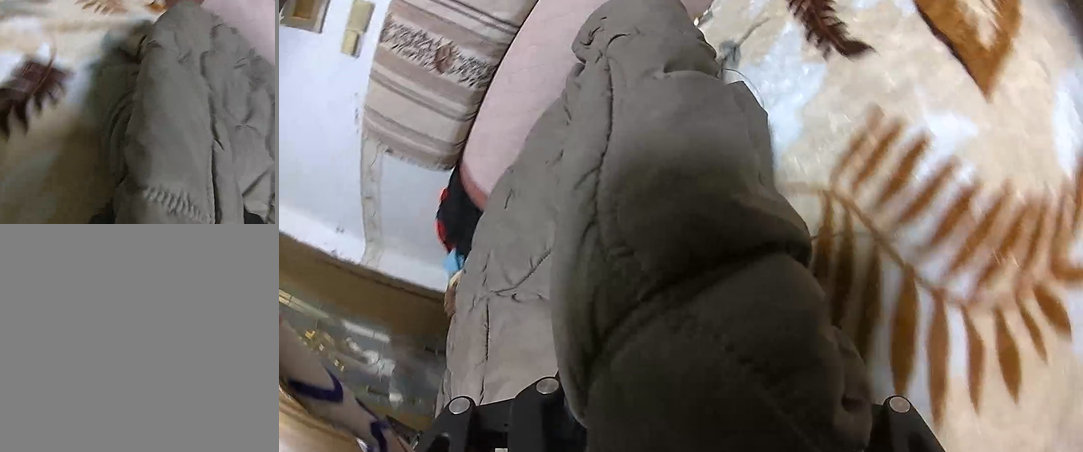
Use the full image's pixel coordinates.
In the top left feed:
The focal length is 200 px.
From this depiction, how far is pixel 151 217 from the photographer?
0.217ft

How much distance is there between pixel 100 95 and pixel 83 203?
10.5 cm

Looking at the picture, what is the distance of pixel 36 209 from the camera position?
0.420 ft

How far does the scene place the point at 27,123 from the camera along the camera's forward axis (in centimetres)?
15.5

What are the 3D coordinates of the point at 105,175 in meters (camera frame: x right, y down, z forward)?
(-0.029, 0.053, 0.167)

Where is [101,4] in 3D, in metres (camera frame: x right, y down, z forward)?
(-0.064, -0.172, 0.289)

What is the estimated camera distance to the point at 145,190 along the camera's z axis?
0.075m

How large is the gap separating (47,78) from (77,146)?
73 mm

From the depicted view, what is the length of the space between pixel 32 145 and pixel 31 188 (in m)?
0.035

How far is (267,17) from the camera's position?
1.231ft

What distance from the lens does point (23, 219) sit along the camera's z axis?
11.9cm

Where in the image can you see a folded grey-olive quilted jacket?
[211, 121]

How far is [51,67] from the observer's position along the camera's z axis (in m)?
0.190

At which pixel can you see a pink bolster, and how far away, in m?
(270,33), 0.386 m

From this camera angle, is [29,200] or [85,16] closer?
[29,200]

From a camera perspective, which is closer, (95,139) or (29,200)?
(29,200)

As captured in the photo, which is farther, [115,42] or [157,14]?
[157,14]

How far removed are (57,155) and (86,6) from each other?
8.86 inches

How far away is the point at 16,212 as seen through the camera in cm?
11.9
